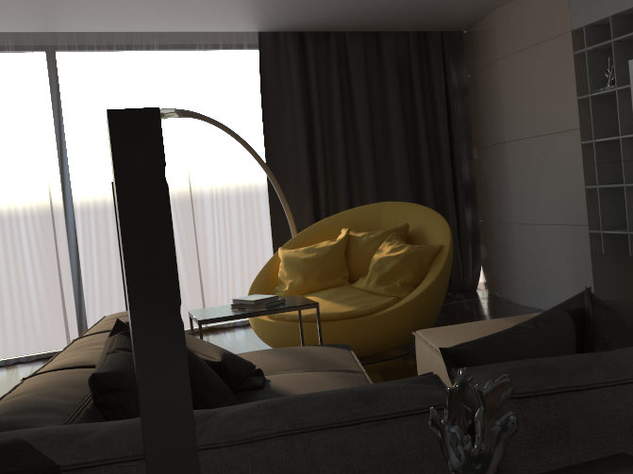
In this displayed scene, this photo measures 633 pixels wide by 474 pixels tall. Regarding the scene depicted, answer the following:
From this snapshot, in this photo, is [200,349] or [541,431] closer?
[541,431]

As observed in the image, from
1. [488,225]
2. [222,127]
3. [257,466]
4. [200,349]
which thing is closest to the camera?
[257,466]

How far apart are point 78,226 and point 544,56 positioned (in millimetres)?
3950

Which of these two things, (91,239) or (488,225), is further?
(488,225)

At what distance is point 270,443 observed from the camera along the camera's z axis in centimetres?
165

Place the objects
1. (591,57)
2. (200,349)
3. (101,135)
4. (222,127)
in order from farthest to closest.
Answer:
(101,135) > (222,127) > (591,57) > (200,349)

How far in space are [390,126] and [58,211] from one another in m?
2.89

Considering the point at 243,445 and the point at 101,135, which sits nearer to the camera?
the point at 243,445

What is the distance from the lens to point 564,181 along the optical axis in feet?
19.7

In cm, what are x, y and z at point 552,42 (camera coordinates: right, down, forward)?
(174, -144, 594)

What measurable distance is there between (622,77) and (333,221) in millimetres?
2334

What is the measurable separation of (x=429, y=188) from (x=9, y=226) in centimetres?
354

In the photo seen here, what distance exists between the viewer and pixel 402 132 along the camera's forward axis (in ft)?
24.9

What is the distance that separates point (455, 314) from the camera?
6.85 meters

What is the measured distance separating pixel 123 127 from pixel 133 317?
0.27m

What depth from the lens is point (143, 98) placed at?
7214 mm

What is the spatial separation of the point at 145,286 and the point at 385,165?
653cm

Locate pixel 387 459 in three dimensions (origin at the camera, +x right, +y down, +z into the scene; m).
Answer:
(0.14, 0.44, 1.65)

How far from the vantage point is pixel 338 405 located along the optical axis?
1.72 meters

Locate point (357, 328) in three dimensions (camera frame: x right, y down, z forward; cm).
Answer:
(25, 56, 512)

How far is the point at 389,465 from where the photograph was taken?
5.42ft

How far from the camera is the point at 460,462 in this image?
1.18 metres

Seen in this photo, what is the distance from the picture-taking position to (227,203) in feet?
24.7
